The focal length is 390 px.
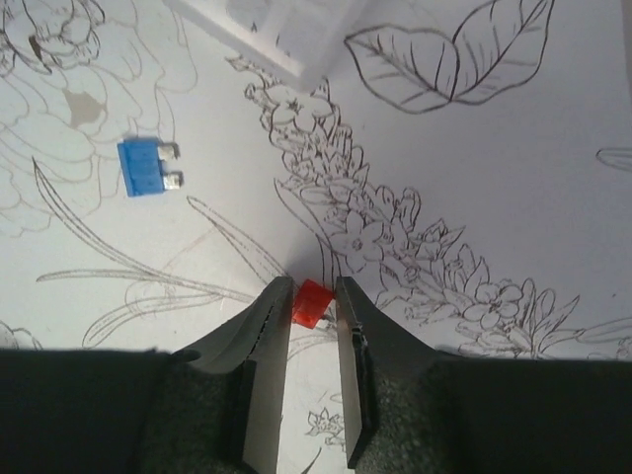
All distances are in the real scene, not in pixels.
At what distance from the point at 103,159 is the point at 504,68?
140 millimetres

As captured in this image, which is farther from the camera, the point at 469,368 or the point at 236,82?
the point at 236,82

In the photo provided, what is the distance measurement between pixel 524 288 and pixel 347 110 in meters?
0.098

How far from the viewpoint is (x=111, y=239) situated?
0.147 m

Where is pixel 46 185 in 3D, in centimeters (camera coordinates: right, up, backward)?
(-9.9, 2.0, -14.0)

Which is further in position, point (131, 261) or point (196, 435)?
point (131, 261)

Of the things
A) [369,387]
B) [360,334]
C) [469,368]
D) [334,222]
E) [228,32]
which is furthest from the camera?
[334,222]

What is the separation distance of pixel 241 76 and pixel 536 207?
11.4 centimetres

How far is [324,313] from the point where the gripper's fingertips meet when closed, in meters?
0.016

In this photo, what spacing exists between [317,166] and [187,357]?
0.277 feet

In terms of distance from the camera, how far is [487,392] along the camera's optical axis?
32 mm

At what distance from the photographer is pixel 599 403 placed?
0.105 feet

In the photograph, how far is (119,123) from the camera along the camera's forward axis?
0.132 meters

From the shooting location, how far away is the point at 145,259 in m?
0.149

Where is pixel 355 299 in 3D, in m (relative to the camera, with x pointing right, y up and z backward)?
(0.011, -0.018, -0.115)

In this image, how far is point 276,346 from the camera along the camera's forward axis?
99 mm

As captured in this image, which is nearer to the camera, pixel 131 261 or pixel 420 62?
pixel 420 62

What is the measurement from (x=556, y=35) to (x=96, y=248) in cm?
17.7

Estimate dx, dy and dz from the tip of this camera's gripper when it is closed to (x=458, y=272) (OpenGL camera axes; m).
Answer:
(0.060, 0.005, -0.001)

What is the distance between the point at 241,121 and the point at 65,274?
0.306 feet

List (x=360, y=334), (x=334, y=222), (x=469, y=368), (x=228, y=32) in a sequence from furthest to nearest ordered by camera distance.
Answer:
(x=334, y=222) > (x=228, y=32) > (x=360, y=334) > (x=469, y=368)

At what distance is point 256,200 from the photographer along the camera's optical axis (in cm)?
14.1

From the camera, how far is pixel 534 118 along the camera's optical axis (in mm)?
131

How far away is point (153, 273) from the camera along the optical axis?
151mm

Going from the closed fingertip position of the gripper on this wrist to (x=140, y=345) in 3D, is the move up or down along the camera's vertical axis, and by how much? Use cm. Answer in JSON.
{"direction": "down", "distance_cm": 2.7}

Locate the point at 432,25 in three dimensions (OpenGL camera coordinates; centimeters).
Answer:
(3.6, 6.8, -12.2)

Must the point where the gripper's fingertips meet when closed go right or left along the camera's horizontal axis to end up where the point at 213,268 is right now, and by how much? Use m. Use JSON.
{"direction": "left", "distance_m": 0.035}
